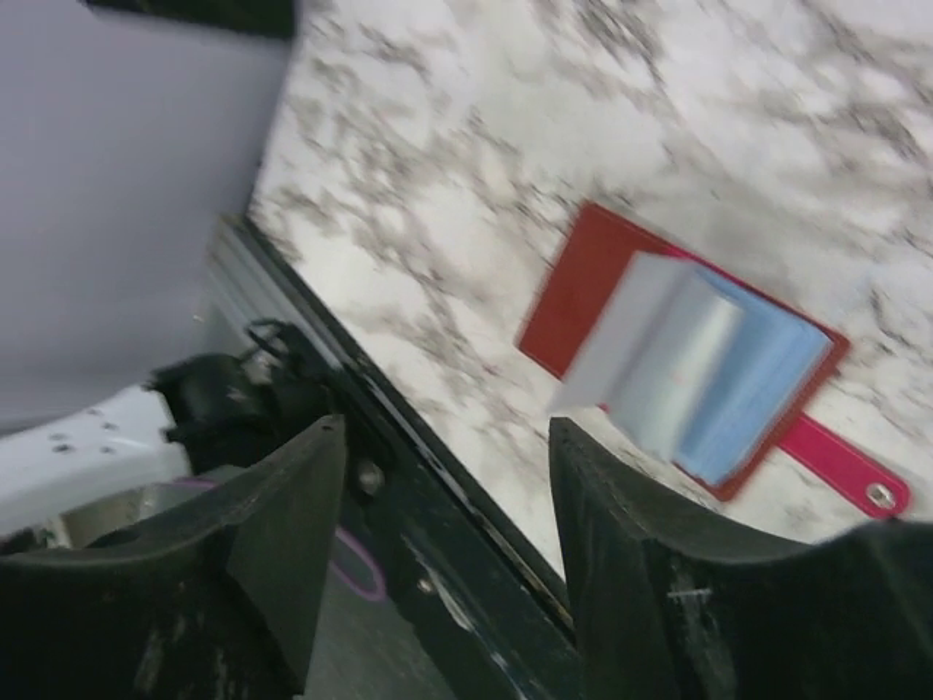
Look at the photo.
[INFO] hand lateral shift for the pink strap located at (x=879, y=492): 7in to the right
